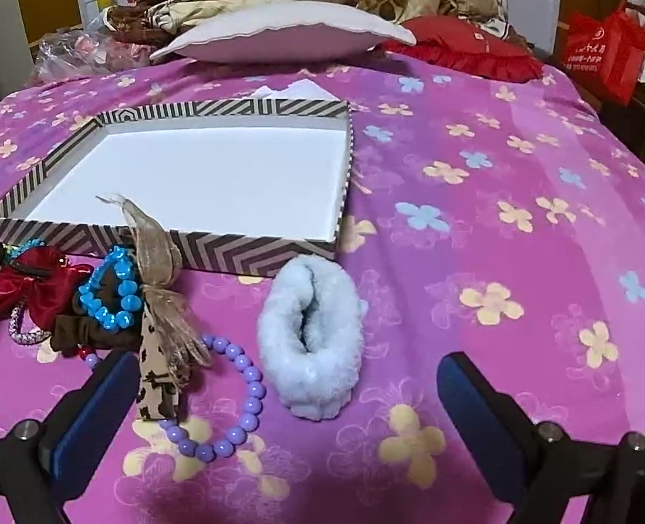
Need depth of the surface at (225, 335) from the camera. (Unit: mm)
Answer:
Depth: 204mm.
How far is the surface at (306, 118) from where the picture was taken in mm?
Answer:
Its depth is about 375mm.
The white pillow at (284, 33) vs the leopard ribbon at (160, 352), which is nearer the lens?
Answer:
The leopard ribbon is closer to the camera.
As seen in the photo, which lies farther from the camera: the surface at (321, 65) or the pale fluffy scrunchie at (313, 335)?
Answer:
The surface at (321, 65) is farther.
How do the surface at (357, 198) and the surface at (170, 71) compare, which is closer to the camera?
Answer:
The surface at (357, 198), it seems.
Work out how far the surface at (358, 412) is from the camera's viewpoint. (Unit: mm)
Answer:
It's roughly 172mm from the lens.
